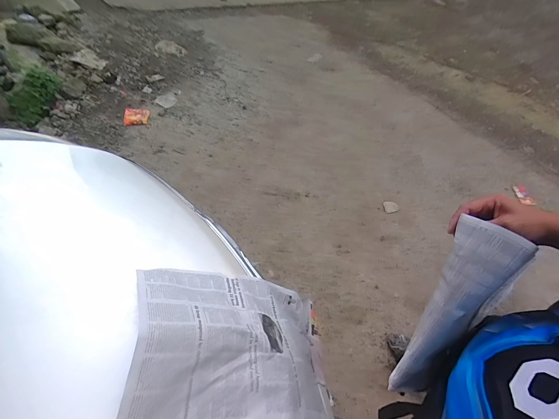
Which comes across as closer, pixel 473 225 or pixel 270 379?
pixel 473 225

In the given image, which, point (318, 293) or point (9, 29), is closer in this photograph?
point (318, 293)

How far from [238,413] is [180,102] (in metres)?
1.98

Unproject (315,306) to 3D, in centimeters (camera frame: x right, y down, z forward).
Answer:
(17.3, 47.0, 131.8)

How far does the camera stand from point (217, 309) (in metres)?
0.55

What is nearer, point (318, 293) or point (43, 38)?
point (318, 293)

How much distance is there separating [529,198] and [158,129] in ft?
8.06

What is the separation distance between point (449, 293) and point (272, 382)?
13.82 inches

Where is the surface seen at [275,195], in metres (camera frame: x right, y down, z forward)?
(-0.023, -0.083, 1.655)

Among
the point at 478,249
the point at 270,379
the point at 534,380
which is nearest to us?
the point at 534,380

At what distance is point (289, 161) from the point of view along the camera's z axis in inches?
71.67

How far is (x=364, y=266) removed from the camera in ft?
4.76

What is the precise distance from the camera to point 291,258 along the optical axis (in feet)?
4.74

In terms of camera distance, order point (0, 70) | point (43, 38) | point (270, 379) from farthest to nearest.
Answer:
point (43, 38), point (0, 70), point (270, 379)

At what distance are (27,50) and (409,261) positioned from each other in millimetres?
2734

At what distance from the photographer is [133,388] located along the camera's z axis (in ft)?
1.31

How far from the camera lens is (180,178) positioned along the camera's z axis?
5.293ft

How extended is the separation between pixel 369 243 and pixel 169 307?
126.6 centimetres

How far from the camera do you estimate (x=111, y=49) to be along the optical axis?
2.10 meters

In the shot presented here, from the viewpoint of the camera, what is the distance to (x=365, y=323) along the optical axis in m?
1.30

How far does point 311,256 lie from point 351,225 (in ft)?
1.05

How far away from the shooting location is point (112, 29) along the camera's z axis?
2.19 metres

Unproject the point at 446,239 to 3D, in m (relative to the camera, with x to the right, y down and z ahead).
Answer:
(0.946, 0.168, 1.548)
